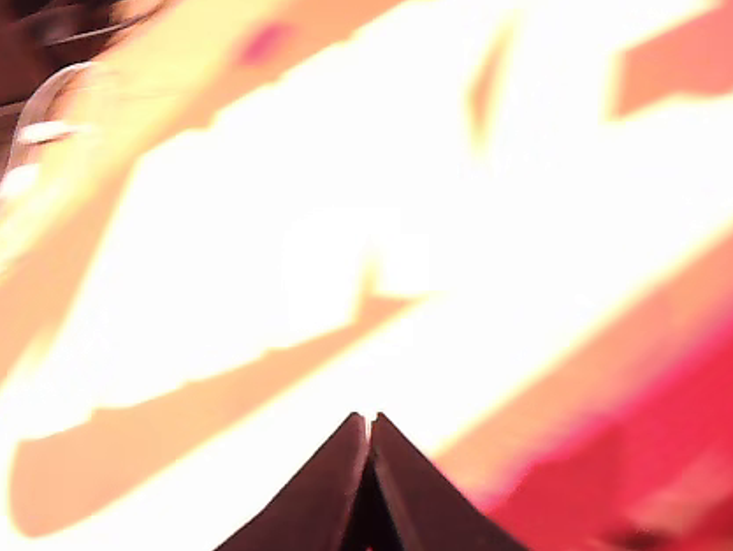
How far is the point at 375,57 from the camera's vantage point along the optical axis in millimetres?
255

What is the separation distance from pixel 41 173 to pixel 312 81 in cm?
50.4

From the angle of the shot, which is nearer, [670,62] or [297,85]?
[670,62]

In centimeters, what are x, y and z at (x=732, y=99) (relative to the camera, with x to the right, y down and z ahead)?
(7.6, -3.7, 16.8)

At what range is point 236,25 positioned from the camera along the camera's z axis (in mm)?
610

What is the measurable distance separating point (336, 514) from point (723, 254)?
0.10m

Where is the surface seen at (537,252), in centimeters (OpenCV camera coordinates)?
(3.8, -0.5, 18.0)

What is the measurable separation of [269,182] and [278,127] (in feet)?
0.08

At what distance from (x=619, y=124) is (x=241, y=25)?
474 mm

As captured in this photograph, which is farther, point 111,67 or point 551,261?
point 111,67

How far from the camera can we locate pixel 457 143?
0.21 metres

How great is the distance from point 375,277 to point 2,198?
61.5 centimetres

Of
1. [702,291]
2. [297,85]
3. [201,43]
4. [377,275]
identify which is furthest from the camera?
[201,43]

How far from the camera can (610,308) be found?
162mm

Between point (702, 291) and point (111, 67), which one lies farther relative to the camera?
point (111, 67)

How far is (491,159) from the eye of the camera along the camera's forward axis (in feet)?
0.66

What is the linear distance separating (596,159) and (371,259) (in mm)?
63

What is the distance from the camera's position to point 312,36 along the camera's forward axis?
11.31 inches

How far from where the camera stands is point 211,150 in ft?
0.96

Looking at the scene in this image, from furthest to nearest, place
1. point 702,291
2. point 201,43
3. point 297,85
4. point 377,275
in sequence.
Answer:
1. point 201,43
2. point 297,85
3. point 377,275
4. point 702,291

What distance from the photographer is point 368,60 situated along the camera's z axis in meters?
0.26

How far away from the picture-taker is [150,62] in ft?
2.24

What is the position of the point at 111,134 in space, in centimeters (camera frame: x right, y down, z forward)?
(-20.9, -11.6, 65.2)
